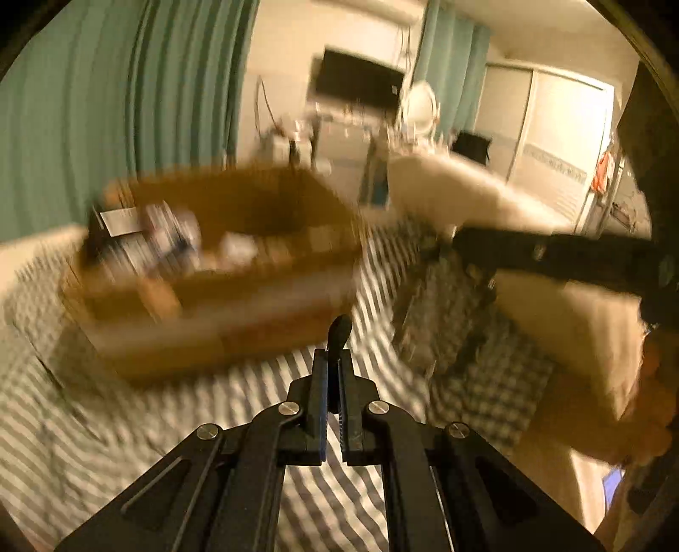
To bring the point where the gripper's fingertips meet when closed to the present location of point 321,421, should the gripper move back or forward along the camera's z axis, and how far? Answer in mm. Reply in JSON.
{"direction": "back", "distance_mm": 57}

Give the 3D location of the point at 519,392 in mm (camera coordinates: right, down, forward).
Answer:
(200, 112, 208)

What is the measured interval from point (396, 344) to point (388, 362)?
0.033 m

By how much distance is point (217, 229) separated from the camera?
1.209 ft

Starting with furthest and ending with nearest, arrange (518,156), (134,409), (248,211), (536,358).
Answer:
(518,156)
(248,211)
(536,358)
(134,409)

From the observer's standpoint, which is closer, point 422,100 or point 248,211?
point 248,211

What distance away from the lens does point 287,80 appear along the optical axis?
1468 millimetres

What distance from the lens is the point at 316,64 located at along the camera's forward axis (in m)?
1.431

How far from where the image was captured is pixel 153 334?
173 millimetres

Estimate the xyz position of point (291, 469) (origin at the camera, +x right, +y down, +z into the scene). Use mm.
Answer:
(-34, 158, 185)

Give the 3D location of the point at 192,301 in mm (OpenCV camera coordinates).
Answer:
(-101, 10, 170)

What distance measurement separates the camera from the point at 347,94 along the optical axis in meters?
1.636

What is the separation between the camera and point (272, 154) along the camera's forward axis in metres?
1.498

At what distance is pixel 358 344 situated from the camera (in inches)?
12.20

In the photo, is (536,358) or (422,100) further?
(422,100)

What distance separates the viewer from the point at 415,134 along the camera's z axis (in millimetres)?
1902

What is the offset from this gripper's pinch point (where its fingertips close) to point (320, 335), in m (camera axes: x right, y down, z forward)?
(-0.012, 0.018, 0.157)

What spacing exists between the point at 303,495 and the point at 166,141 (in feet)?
7.112

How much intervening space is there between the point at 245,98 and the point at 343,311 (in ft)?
6.416

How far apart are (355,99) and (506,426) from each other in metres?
2.216

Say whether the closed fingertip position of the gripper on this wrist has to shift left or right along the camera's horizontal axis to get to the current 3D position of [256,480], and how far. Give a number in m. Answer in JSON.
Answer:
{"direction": "left", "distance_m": 0.017}

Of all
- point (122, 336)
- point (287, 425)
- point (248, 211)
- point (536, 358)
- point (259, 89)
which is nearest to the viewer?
point (287, 425)

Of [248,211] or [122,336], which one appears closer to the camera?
[122,336]

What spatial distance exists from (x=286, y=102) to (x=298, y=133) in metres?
0.402

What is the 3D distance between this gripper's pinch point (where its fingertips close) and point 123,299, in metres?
0.147

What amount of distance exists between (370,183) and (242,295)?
2.102m

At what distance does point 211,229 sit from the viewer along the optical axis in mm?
364
